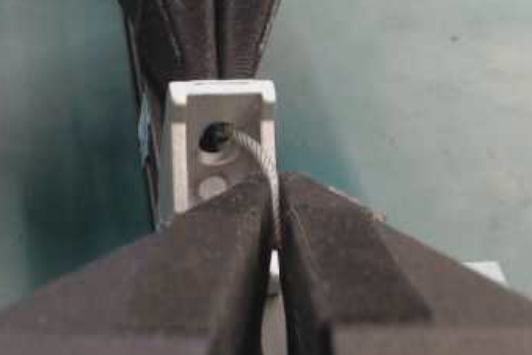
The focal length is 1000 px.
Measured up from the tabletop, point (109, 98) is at 0.0 cm.
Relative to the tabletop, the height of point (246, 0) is 7.5 cm.
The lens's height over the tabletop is 17.4 cm.
